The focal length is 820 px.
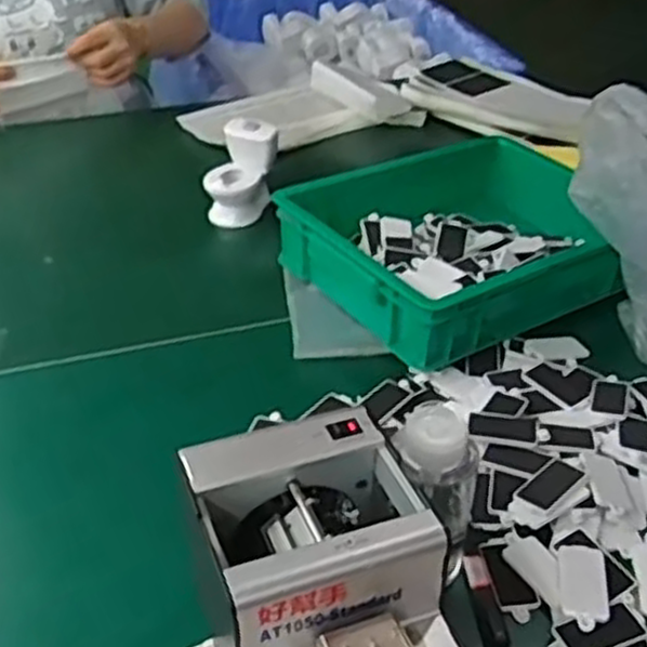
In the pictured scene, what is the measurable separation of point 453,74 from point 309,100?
0.233 m

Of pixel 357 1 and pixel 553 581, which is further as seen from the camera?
pixel 357 1

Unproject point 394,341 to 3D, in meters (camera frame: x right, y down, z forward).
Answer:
(0.067, 0.018, 0.780)

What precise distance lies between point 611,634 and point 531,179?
23.97 inches

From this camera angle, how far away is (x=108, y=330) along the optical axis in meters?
0.931

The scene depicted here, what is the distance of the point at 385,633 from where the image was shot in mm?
429

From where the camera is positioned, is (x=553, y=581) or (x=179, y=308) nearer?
(x=553, y=581)

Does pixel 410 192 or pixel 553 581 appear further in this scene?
pixel 410 192

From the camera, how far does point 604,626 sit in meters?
0.538

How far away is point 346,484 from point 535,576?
6.72 inches

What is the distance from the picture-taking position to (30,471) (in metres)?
0.756

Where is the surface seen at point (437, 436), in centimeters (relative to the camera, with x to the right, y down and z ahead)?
(7.3, 7.3, 51.9)

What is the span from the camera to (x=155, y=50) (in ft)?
4.334

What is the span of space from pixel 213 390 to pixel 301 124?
0.568 meters

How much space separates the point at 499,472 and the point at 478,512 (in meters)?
0.043

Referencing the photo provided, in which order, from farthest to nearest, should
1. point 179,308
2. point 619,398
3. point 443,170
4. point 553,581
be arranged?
point 443,170, point 179,308, point 619,398, point 553,581

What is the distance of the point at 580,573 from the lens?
1.858ft

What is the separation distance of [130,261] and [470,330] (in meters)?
0.521

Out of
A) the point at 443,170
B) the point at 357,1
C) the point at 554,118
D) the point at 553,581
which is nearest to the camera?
the point at 553,581

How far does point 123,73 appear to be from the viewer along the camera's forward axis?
1241 mm

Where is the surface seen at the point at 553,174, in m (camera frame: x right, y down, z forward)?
(0.269, -0.171, 0.990)

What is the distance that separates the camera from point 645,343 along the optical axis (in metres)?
0.790

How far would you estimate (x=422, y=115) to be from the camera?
4.062ft
